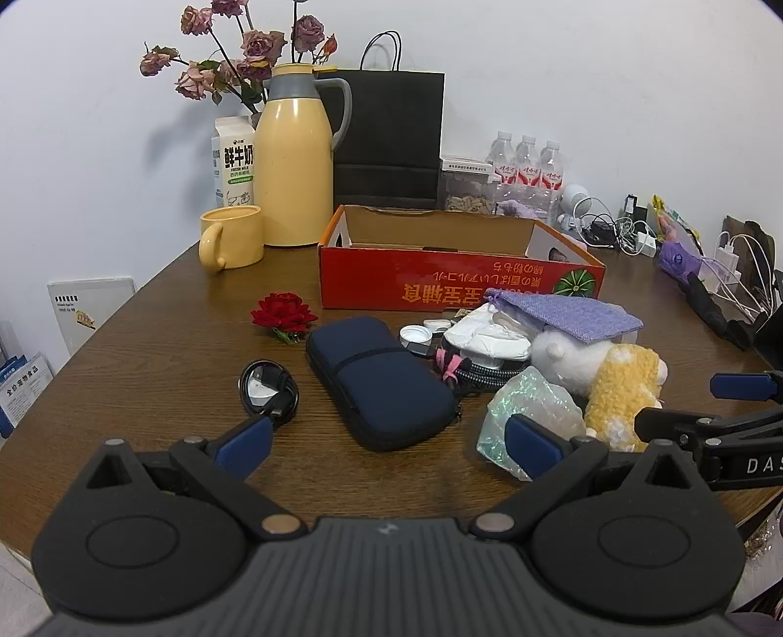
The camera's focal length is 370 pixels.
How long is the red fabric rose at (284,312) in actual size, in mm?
58 millimetres

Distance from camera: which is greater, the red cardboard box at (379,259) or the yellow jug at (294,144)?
The yellow jug

